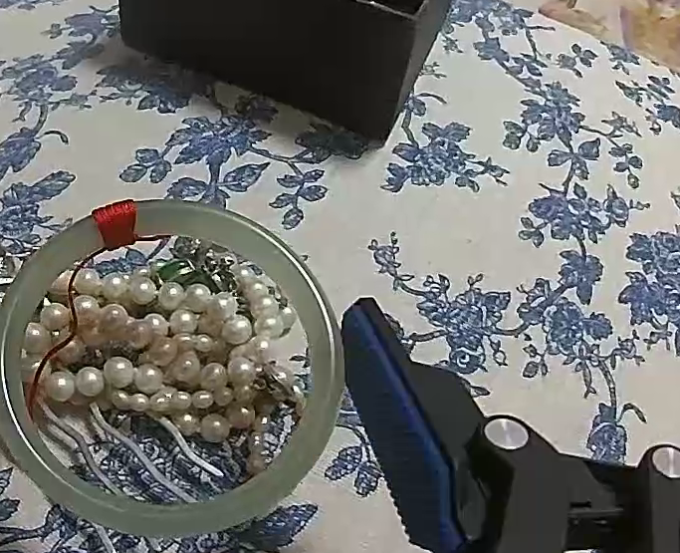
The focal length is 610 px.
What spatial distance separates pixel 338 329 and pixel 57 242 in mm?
61

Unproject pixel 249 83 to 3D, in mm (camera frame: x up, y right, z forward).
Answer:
(79, -36, 241)

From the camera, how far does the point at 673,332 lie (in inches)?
8.23

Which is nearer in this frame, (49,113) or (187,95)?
(49,113)

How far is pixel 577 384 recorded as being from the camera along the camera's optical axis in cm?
18.9

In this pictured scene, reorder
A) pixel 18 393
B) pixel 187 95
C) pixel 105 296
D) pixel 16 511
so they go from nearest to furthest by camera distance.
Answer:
pixel 18 393 < pixel 16 511 < pixel 105 296 < pixel 187 95

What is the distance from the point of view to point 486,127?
10.21 inches

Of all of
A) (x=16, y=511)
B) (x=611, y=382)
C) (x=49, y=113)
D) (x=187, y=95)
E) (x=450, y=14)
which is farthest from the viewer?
(x=450, y=14)

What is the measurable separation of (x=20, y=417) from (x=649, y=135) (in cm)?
29.9

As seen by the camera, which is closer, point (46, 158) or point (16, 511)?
point (16, 511)

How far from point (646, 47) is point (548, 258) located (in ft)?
3.177

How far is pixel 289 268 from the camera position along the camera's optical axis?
127 mm

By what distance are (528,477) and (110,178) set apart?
0.175m

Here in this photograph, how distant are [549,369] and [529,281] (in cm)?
3.4

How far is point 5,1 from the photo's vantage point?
261 millimetres

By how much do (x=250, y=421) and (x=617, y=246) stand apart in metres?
0.160

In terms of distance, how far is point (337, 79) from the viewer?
0.735 feet

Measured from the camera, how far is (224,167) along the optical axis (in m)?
0.216

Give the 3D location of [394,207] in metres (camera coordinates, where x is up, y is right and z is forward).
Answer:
(0.024, 0.020, 0.220)

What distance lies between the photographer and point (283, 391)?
6.25 inches

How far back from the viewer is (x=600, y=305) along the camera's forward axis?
0.691 ft

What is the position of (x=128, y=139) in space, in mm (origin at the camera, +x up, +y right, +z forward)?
(51, -78, 216)

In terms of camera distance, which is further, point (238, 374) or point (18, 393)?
point (238, 374)
